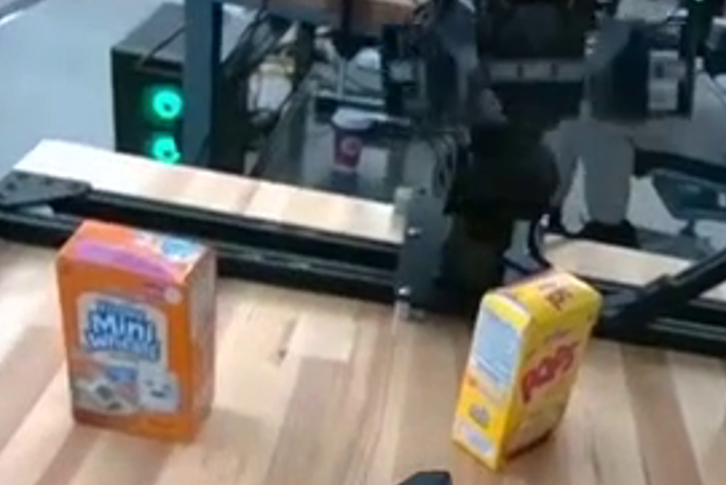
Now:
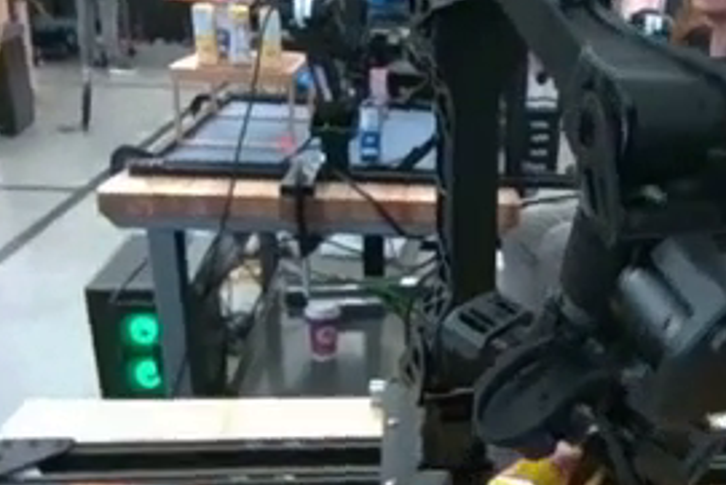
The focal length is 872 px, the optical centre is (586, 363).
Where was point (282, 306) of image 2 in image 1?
[310, 110]
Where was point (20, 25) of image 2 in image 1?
out of view
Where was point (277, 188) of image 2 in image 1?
out of view
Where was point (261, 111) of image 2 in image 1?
out of view
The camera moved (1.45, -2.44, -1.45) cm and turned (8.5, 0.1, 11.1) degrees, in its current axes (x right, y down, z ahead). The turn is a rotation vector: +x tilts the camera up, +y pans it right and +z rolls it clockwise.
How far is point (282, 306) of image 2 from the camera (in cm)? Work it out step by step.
Same point in image 1: (310, 110)
Lens distortion: small
Without the rotation = (310, 110) rotated by (-8.5, -0.1, -11.1) degrees = (286, 300)
Shift in y = 300 − 306 = -6 px, too small to triangulate
Depth ≈ 282.7 cm
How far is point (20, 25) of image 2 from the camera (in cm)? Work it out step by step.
Same point in image 1: out of view, so can't triangulate
Depth ≈ 488.2 cm
